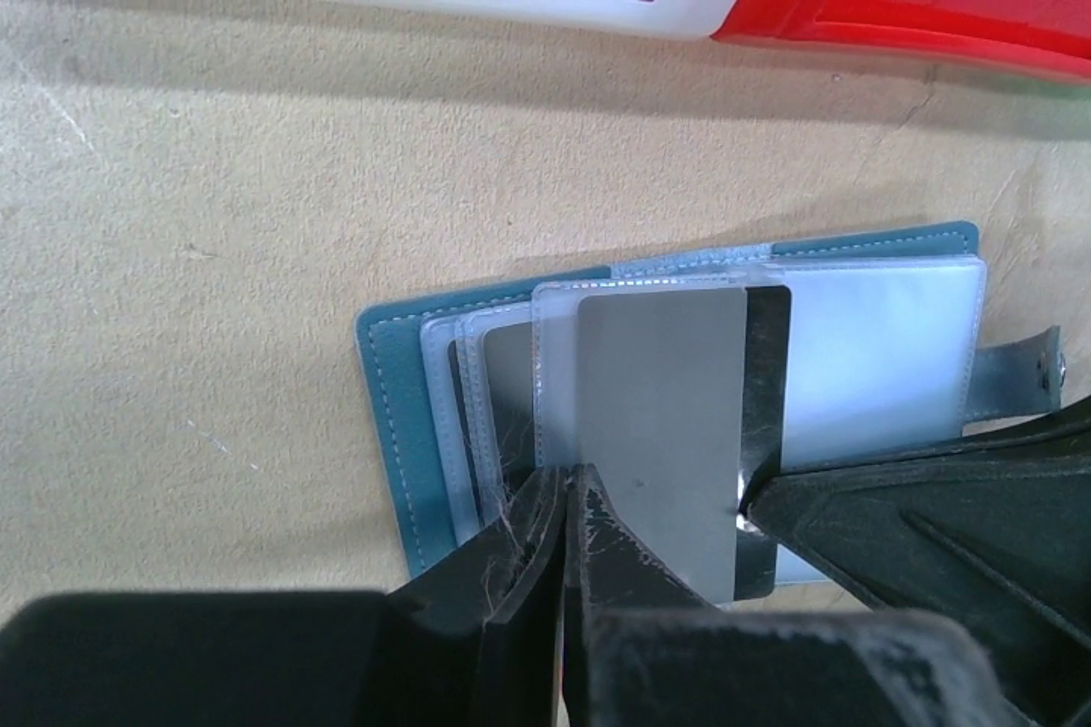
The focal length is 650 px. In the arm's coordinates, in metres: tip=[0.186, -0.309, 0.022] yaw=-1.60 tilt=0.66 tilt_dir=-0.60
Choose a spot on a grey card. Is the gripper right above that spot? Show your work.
Grey card: pixel (659, 340)
Going straight down, the gripper lands at: (543, 452)
Error right in the picture ≈ 0.024 m
Error up in the picture ≈ 0.030 m
Picture right, in the arm's axes = (cos(yaw), sin(yaw)) = (cos(-1.60), sin(-1.60)) = (-0.029, -1.000)
Picture up, in the arm's axes = (-sin(yaw), cos(yaw)) = (1.000, -0.029)
Move = error right × picture right + error up × picture up = 0.024 × (-0.029, -1.000) + 0.030 × (1.000, -0.029) = (0.029, -0.025) m
Target = tip + move = (0.186, -0.309) + (0.029, -0.025) = (0.215, -0.334) m
Distance to move = √(0.029² + (-0.025)²) = 0.038 m
Lined up (within 0.02 m)? 0.038 ≥ 0.02, so no
